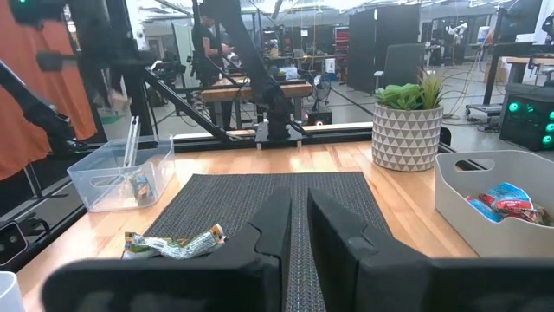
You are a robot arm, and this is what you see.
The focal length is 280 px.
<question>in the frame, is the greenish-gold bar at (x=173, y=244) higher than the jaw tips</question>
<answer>no</answer>
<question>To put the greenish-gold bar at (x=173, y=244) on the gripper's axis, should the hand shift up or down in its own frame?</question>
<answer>down</answer>
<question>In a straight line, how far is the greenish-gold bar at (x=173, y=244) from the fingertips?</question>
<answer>0.311 m</answer>
